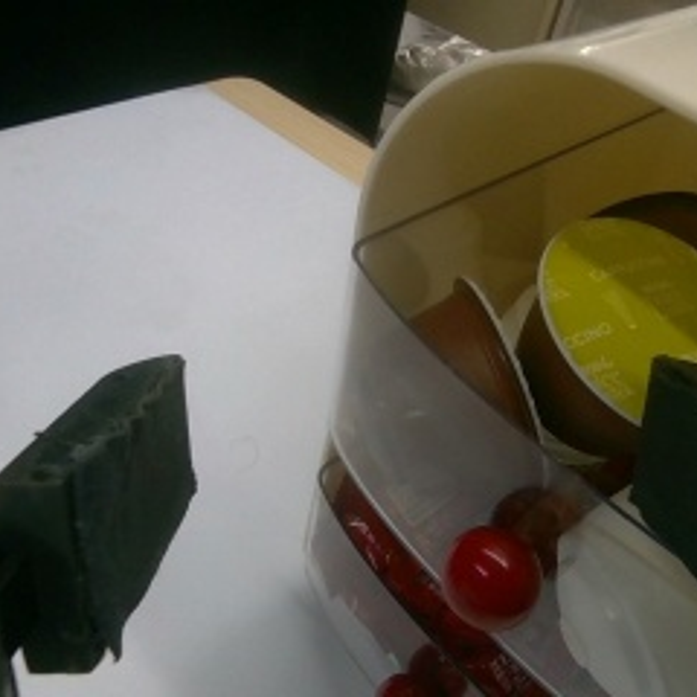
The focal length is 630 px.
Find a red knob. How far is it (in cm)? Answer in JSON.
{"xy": [495, 570], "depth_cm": 12.0}
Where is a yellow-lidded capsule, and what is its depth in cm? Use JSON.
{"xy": [646, 309], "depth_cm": 11.2}
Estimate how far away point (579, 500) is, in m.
0.11
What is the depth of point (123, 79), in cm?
74.1
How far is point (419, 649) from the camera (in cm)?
17.0
